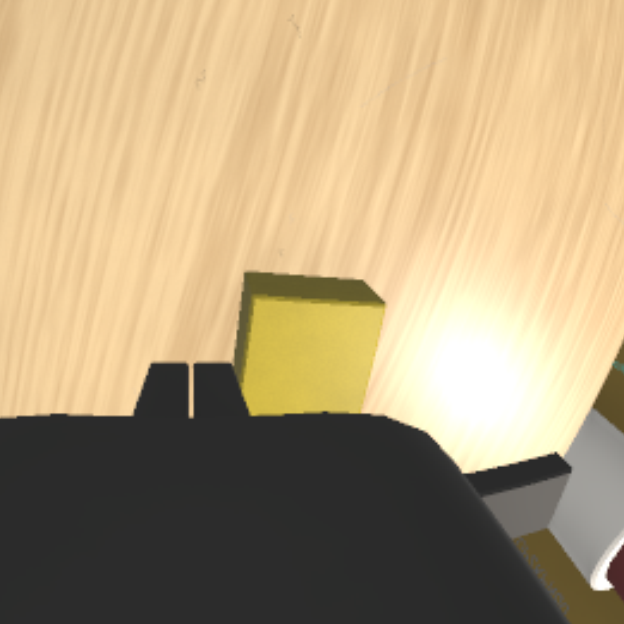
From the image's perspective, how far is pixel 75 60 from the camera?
0.13 metres

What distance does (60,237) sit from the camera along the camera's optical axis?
0.15 metres

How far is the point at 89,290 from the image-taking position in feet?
0.52

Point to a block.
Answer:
[304,343]

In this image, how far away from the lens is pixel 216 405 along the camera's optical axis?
0.304 feet

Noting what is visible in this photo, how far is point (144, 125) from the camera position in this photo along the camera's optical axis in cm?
14.2

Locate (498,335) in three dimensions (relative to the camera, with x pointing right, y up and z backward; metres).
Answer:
(0.078, -0.012, -0.201)

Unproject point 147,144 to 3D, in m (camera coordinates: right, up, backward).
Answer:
(-0.051, 0.052, -0.144)

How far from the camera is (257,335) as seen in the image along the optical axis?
0.487 feet

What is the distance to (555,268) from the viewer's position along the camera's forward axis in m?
0.20

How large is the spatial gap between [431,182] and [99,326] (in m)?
0.13

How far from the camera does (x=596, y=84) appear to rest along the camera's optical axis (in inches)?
6.79
